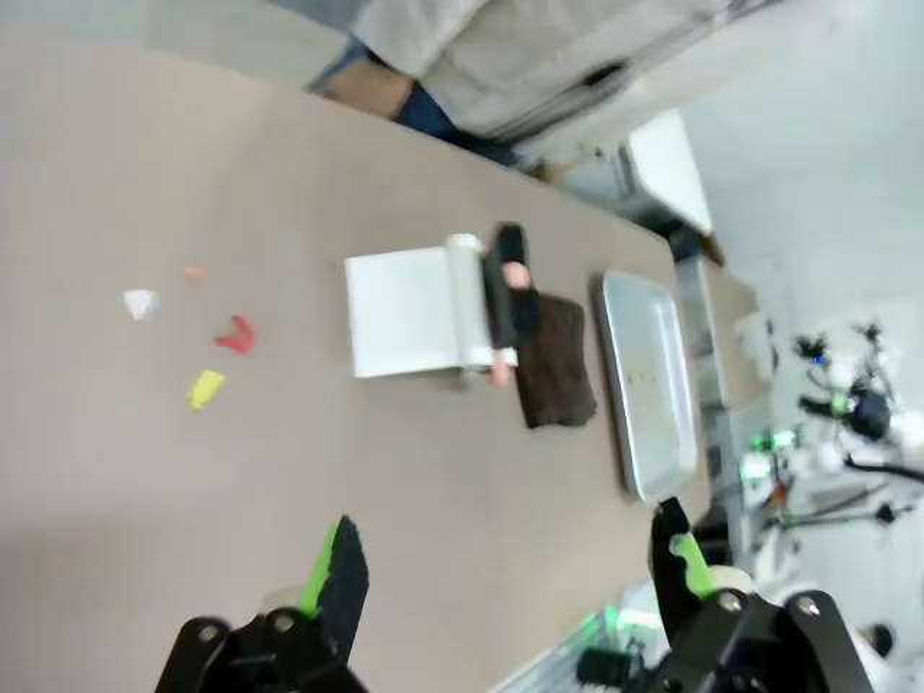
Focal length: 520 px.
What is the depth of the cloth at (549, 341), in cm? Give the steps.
Real span ≈ 15.8 cm
Edge pixels: (543, 294), (560, 425)
Span in pixels = √((560 - 543)² + (425 - 294)²) = 132 px
Depth = focal length × real span / span in pixels = 520 × 15.8 / 132 = 62.2 cm
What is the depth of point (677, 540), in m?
0.11
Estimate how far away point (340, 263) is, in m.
0.43
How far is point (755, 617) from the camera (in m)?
0.09
